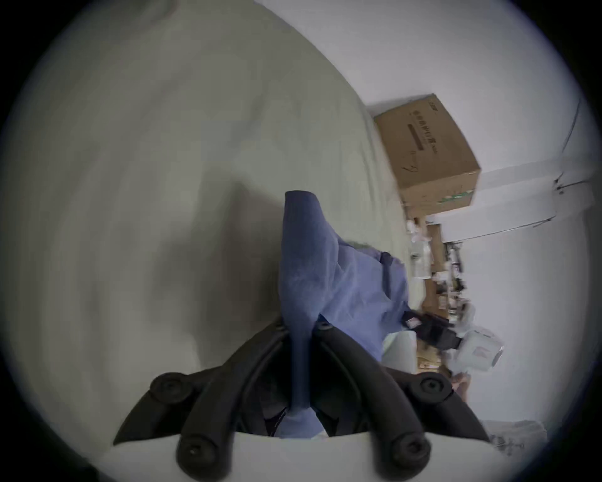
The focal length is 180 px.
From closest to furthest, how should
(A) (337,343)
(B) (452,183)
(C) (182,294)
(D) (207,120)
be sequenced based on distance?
(A) (337,343), (C) (182,294), (D) (207,120), (B) (452,183)

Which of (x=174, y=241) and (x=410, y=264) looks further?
(x=410, y=264)

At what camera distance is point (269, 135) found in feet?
0.58

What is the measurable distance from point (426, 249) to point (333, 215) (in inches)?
37.34

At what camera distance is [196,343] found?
3.61 inches

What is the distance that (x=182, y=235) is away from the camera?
10.0 centimetres

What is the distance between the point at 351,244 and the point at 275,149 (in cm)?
17.5

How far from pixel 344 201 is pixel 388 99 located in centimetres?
109.5

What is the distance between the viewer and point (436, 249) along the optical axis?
152.4cm

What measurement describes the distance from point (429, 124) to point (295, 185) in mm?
1091

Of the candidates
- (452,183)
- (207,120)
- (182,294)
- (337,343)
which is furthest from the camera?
(452,183)

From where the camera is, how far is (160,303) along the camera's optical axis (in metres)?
0.08

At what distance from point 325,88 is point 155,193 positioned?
0.50 m

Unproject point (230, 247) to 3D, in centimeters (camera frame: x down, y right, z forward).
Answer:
(0.4, -5.3, 12.6)

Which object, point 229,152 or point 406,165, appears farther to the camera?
point 406,165

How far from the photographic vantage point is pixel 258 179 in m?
0.16

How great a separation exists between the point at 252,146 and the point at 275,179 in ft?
0.13

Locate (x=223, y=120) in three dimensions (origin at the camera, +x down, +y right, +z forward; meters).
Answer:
(-0.114, -0.073, 0.132)

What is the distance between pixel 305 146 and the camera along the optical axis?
225 millimetres

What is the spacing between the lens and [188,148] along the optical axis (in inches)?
4.21

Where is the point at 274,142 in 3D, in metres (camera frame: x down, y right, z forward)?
(-0.112, -0.030, 0.180)

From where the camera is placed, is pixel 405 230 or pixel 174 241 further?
pixel 405 230

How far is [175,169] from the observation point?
0.10 m
